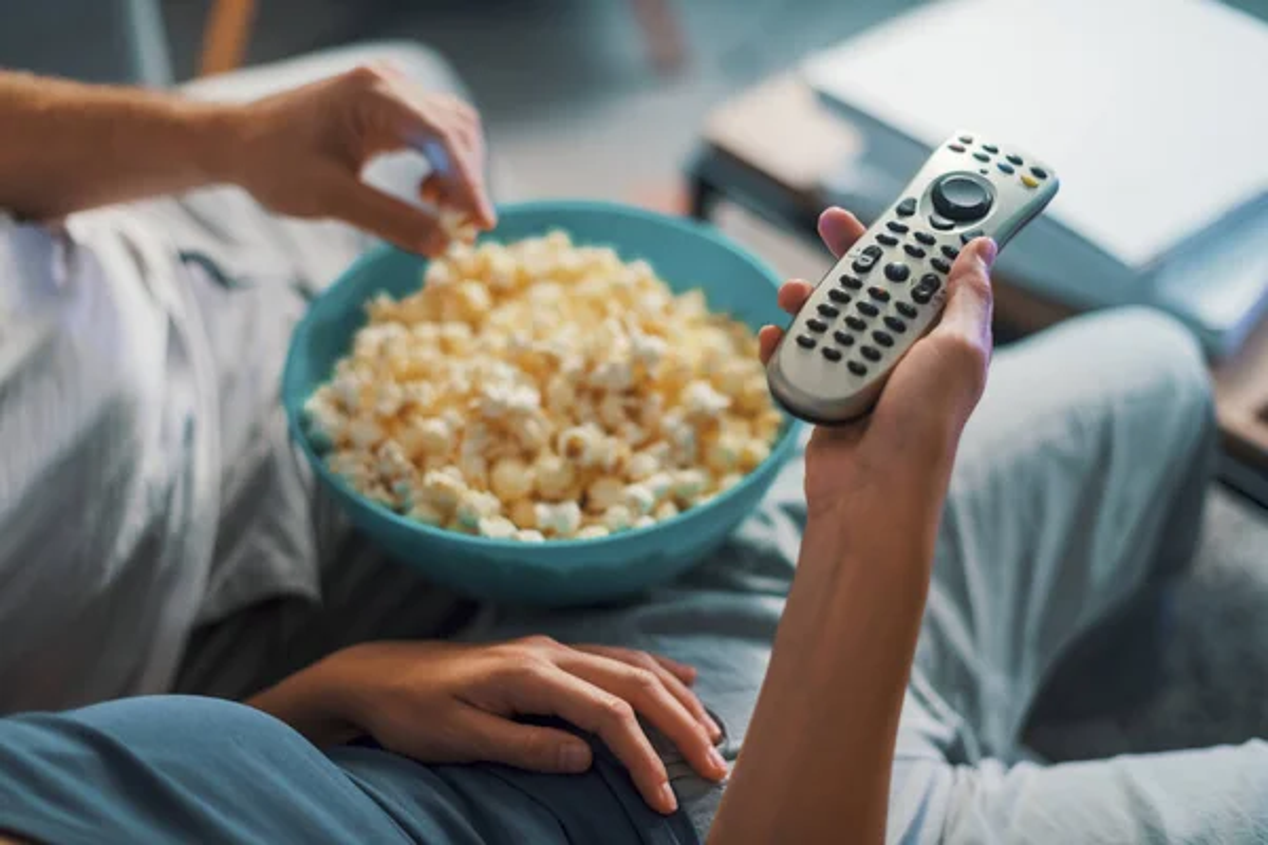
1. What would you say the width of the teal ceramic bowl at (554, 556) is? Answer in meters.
about 0.255 m
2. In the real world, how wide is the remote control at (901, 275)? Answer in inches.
about 2.0 in
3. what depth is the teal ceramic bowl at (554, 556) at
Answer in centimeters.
about 95.1 cm
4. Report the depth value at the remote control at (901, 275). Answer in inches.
about 34.2 in
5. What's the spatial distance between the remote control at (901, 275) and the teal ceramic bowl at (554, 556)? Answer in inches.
about 9.0 in
